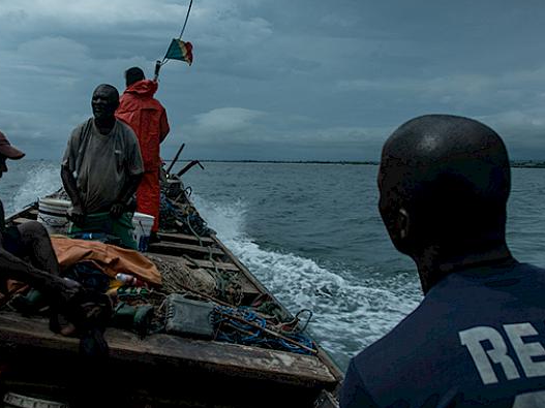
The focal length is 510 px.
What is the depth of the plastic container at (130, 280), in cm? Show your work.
Opposite edges: (115, 280), (147, 284)
Physical size ≈ 23.2 cm
Size in the image = √((147 - 115)² + (284 - 280)²) = 32 px
Distance from the camera = focal length · physical size / size in the image = 510 · 23.2 / 32 = 369.8 cm
